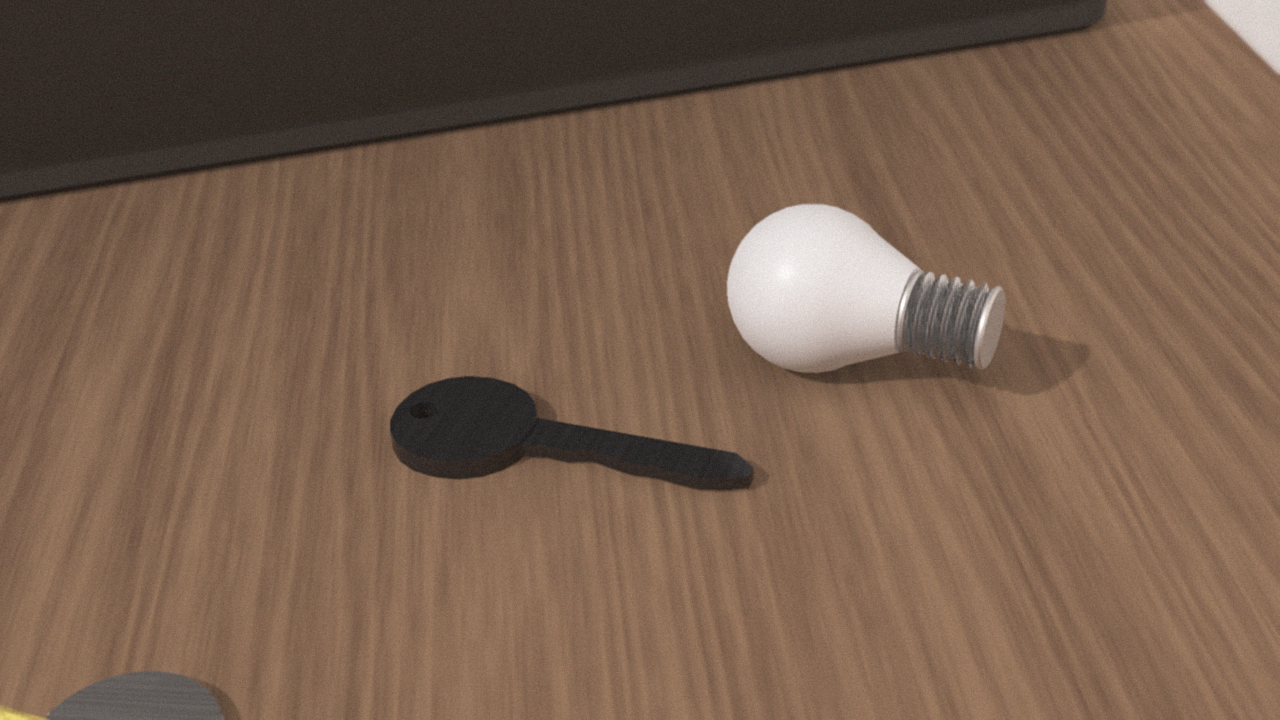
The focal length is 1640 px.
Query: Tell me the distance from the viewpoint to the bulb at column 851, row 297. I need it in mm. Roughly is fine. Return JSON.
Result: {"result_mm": 221}
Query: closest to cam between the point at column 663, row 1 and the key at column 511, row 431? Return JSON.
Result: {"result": "key at column 511, row 431"}
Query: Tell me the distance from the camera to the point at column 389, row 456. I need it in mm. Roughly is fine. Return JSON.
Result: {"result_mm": 223}
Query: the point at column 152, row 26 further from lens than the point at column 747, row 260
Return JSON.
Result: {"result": true}
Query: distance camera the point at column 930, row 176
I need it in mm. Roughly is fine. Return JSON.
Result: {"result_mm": 285}
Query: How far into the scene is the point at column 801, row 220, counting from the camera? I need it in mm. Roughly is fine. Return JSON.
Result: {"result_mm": 225}
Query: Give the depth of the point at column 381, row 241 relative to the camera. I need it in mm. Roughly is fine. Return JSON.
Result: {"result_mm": 273}
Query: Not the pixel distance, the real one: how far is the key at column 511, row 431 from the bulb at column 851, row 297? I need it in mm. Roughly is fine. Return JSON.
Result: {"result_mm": 49}
